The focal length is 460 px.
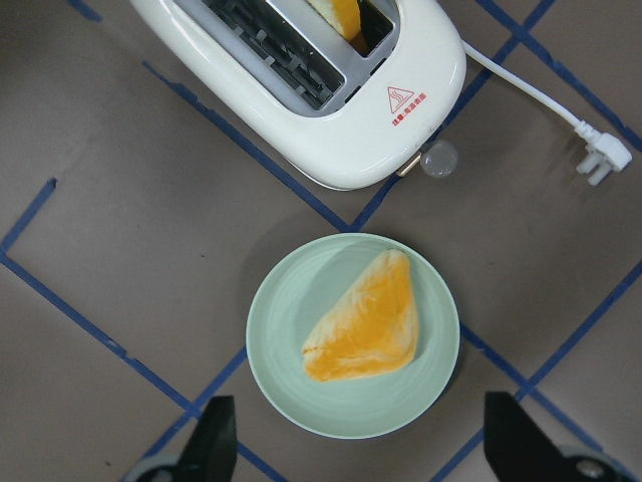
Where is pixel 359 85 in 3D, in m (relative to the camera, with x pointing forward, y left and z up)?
(0.284, -0.020, 0.093)

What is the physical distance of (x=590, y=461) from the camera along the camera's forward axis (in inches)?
4.10

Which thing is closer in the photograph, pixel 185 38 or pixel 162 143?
pixel 185 38

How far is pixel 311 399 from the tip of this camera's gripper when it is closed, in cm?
31.9

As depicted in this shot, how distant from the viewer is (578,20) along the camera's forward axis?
421 mm

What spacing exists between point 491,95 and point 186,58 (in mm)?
281

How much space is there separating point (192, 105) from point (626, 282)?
0.45 metres

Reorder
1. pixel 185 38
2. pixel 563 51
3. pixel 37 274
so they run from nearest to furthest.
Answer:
pixel 185 38, pixel 563 51, pixel 37 274

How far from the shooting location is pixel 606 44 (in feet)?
1.39

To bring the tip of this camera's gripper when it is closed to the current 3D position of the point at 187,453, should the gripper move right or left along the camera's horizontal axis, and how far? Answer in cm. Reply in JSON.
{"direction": "left", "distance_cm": 4.5}

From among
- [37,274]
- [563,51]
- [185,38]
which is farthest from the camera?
[37,274]

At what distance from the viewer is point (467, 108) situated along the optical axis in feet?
1.42

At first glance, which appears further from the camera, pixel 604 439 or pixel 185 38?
pixel 604 439

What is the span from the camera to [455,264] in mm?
449

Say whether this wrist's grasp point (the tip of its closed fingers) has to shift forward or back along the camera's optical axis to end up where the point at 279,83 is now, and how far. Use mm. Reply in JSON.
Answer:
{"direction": "forward", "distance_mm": 123}

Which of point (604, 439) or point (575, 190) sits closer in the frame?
point (575, 190)

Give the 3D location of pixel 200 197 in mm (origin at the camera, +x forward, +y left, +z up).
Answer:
(443, 121, 39)

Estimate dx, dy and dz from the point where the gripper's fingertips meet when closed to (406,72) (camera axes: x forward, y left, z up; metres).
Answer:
(0.119, -0.037, 0.159)

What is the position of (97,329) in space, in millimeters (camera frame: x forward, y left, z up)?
(459, 227, -91)

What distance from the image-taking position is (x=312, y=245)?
42.8cm

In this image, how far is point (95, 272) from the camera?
17.78 inches

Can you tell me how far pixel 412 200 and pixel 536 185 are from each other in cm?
11.8

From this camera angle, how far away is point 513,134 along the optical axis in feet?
1.42

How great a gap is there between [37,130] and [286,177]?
0.24m

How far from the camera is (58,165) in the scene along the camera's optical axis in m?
0.44

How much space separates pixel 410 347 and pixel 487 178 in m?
0.17

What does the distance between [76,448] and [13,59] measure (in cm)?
38.6
